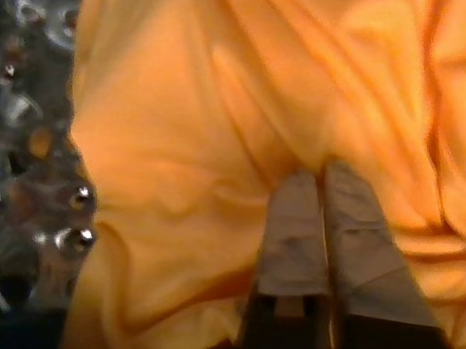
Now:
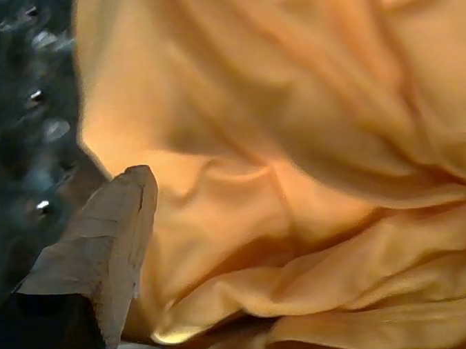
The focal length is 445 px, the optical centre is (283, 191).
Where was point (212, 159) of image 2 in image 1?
[224, 177]
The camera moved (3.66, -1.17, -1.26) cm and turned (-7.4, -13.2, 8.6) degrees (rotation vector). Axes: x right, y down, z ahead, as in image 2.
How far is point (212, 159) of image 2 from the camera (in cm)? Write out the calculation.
In image 1: (224, 177)
Lens distortion: small
With the camera's turn undone = (224, 177) rotated by (7.4, 13.2, -8.6) degrees = (321, 120)
Shift in x = 321 - 212 = 109 px
Pixels from centre = 321 - 283 = 38 px
Depth = (focal length × move right - pixels from centre × move ahead) / shift = (445 × 3.66 - 38 × (-1.26)) / 109 = (1628.7 - (-47.88)) / 109 = 1676.58 / 109 = 15.4 cm
